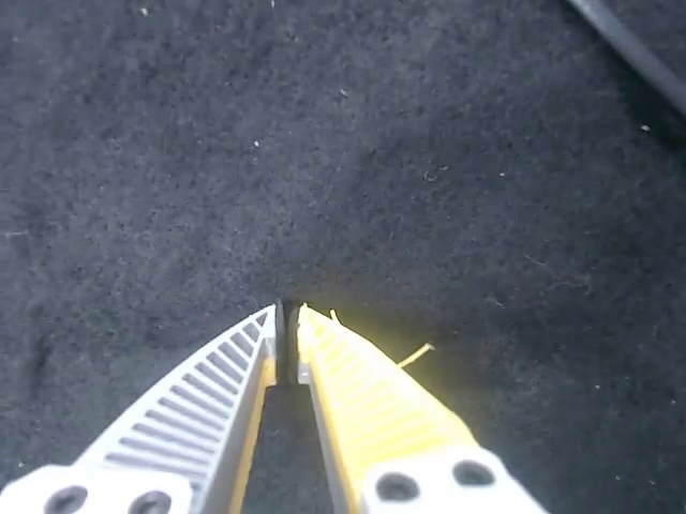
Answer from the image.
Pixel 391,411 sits 86 millimetres from the camera.
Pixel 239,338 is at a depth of 109 millimetres.
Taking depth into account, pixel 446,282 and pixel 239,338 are 50 millimetres apart.
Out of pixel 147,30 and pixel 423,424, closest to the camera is pixel 423,424.
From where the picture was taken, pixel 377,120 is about 110 millimetres away.
